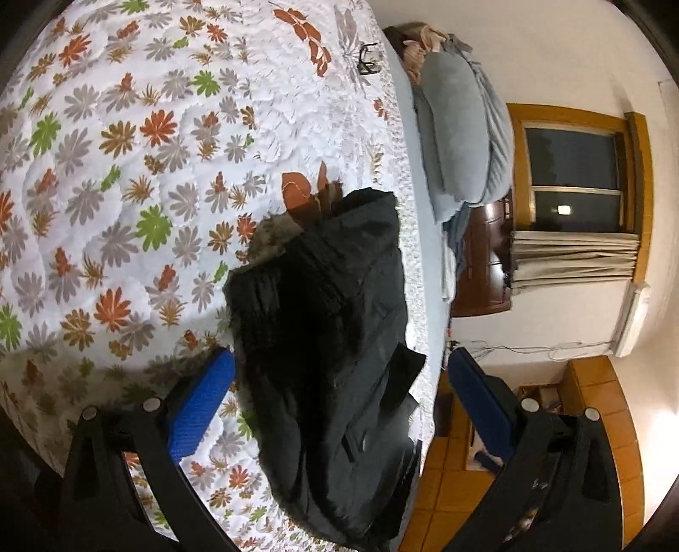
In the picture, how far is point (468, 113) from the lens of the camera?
0.83 meters

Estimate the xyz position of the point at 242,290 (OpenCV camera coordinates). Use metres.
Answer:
(-0.042, 0.005, 0.106)

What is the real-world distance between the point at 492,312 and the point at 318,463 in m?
2.41

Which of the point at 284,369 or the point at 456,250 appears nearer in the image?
the point at 284,369

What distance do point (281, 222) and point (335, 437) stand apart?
119 millimetres

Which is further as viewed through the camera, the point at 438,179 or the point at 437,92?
the point at 438,179

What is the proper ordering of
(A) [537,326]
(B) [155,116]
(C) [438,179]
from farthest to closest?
(A) [537,326]
(C) [438,179]
(B) [155,116]

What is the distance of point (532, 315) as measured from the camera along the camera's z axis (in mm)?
2022

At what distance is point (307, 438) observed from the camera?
11.6 centimetres

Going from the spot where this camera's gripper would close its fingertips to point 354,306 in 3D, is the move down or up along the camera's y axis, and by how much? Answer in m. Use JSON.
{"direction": "up", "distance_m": 0.022}

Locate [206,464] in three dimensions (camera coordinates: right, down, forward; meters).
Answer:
(-0.059, 0.081, 0.081)

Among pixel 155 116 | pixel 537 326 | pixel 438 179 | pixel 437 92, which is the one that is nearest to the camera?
pixel 155 116

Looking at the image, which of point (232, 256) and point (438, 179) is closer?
point (232, 256)

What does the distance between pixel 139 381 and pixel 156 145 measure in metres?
0.08

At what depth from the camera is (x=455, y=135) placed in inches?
34.86

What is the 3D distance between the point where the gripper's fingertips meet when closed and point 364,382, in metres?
0.04

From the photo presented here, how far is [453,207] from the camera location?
3.781 feet

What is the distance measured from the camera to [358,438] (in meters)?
0.15

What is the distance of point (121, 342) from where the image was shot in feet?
0.20

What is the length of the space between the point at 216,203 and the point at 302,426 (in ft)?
0.36

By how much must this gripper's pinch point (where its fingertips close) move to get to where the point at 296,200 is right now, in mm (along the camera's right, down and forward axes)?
(-26, -82, 20)

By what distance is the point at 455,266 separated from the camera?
1532mm

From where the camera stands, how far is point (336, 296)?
11.4 cm

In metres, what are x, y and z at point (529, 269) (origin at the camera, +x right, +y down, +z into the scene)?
(1.537, -0.077, 1.718)

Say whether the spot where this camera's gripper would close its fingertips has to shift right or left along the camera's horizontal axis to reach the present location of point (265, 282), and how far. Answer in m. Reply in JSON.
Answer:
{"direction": "left", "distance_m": 0.033}

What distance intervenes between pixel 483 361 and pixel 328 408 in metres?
2.95

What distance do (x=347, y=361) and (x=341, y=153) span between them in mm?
184
